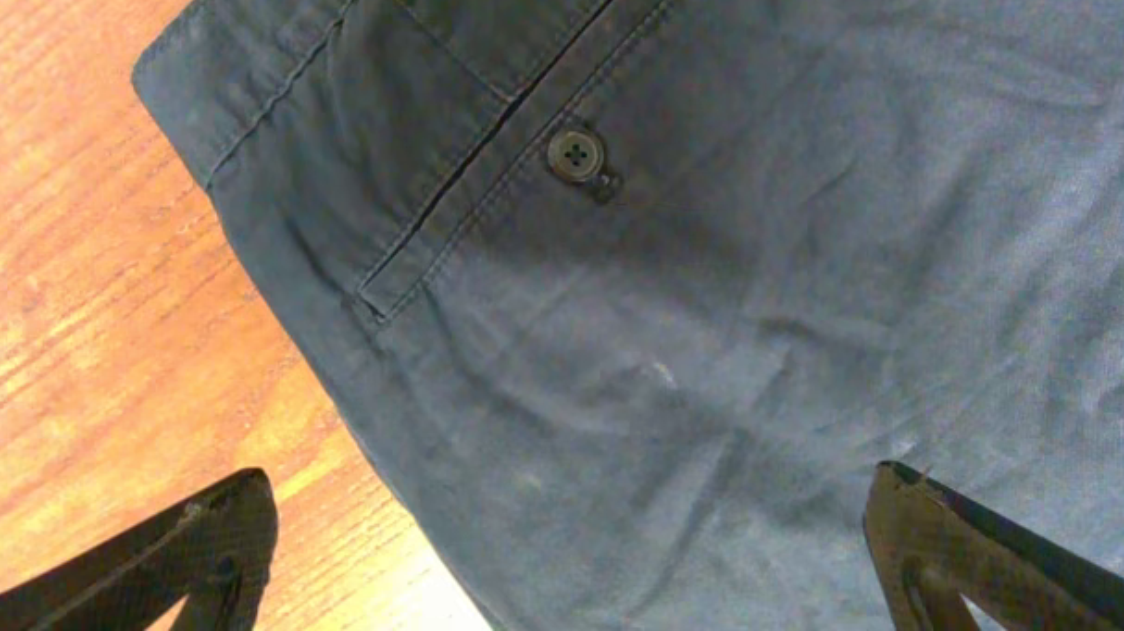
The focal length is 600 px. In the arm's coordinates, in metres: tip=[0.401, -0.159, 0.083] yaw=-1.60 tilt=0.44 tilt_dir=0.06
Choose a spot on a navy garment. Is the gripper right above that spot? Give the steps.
Navy garment: pixel (630, 363)
Where the gripper would land: (576, 423)
Offset right in the image ≈ 0.014 m
Offset up in the image ≈ 0.017 m
Image right, in the arm's axes = (cos(yaw), sin(yaw)) = (cos(-1.60), sin(-1.60)) = (-0.029, -1.000)
Image up, in the arm's axes = (-sin(yaw), cos(yaw)) = (1.000, -0.029)
Move = offset right · image right + offset up · image up = 0.014 · (-0.029, -1.000) + 0.017 · (1.000, -0.029) = (0.017, -0.014) m
Target = tip + move = (0.401, -0.159) + (0.017, -0.014) = (0.418, -0.173) m
Distance to move = √(0.017² + (-0.014)²) = 0.022 m
Lined up (within 0.02 m)? 0.022 ≥ 0.02, so no
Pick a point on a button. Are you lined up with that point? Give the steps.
Button: pixel (576, 147)
Where the gripper would land: (576, 423)
Offset right in the image ≈ 0.000 m
Offset up in the image ≈ 0.077 m
Image right, in the arm's axes = (cos(yaw), sin(yaw)) = (cos(-1.60), sin(-1.60)) = (-0.029, -1.000)
Image up, in the arm's axes = (-sin(yaw), cos(yaw)) = (1.000, -0.029)
Move = offset right · image right + offset up · image up = 0.000 · (-0.029, -1.000) + 0.077 · (1.000, -0.029) = (0.077, -0.002) m
Target = tip + move = (0.401, -0.159) + (0.077, -0.002) = (0.478, -0.161) m
Distance to move = √(0.077² + (-0.002)²) = 0.077 m
Lined up (within 0.02 m)? 0.077 ≥ 0.02, so no
